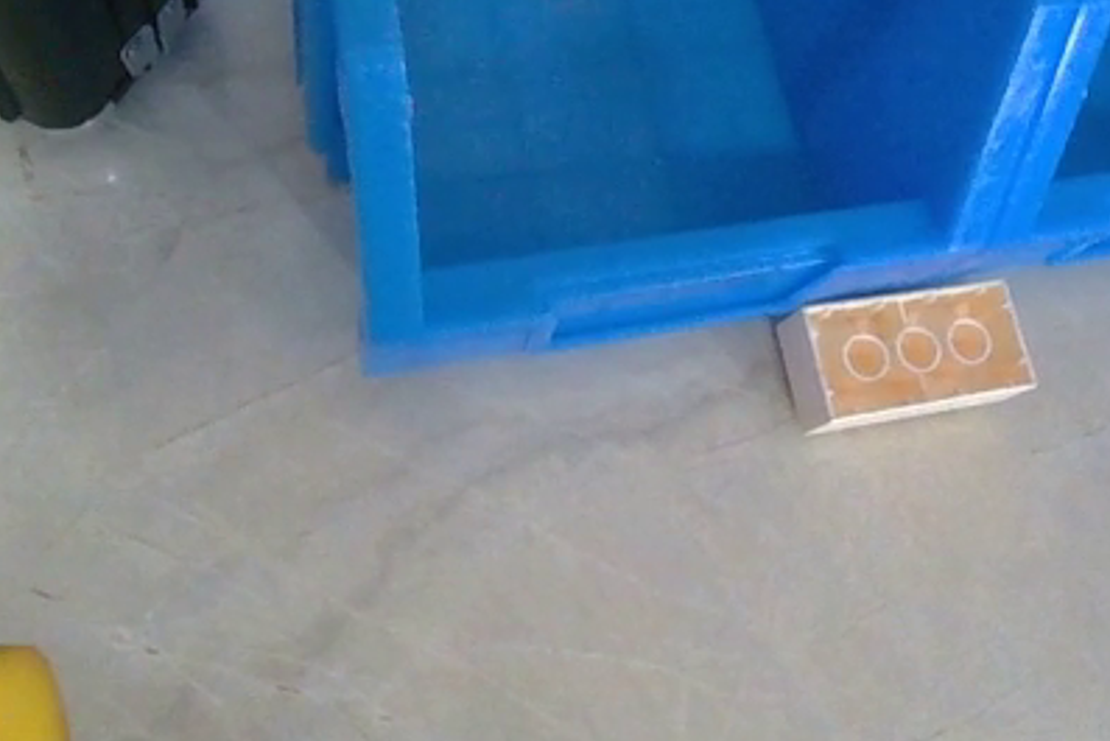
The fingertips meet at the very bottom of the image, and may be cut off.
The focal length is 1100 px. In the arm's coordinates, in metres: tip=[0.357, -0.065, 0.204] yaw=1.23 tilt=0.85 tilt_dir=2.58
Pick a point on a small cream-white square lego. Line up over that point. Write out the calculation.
Small cream-white square lego: at (876, 359)
Where the gripper would land: (419, 713)
Gap right in the image ≈ 0.114 m
Gap up in the image ≈ 0.089 m
Image right, in the arm's axes = (cos(yaw), sin(yaw)) = (cos(1.23), sin(1.23)) = (0.334, 0.942)
Image up, in the arm's axes = (-sin(yaw), cos(yaw)) = (-0.942, 0.334)
Move = gap right × image right + gap up × image up = 0.114 × (0.334, 0.942) + 0.089 × (-0.942, 0.334) = (-0.046, 0.137) m
Target = tip + move = (0.357, -0.065) + (-0.046, 0.137) = (0.311, 0.072) m
Distance to move = √((-0.046)² + 0.137²) = 0.145 m
Already lined up (within 0.02 m)? 0.145 ≥ 0.02, so no
